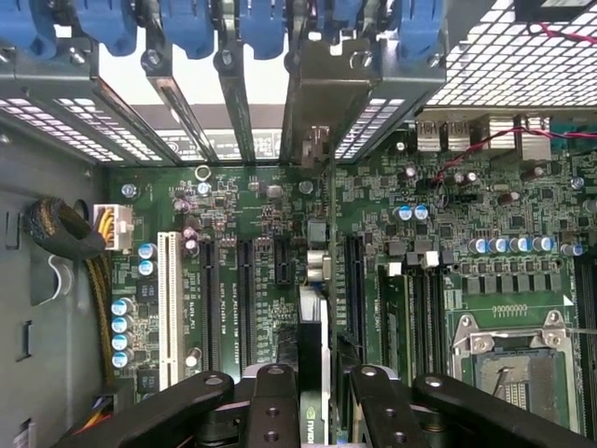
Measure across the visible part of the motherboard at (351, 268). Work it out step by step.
True size: about 27.3 cm
Endpoints: (117, 252), (576, 285)
Size in pixels = sqrt((576 - 117)^2 + (285 - 252)^2) = 460 px
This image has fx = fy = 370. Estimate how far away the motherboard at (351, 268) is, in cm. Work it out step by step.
Distance from the camera = focal length * true size / size in pixels = 370 * 27.3 / 460 = 22.0 cm
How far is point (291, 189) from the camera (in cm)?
21.4
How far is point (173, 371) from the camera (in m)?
0.191
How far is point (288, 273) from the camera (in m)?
0.209
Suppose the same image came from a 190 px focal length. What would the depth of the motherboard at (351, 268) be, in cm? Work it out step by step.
Distance from the camera = focal length * true size / size in pixels = 190 * 27.3 / 460 = 11.3 cm
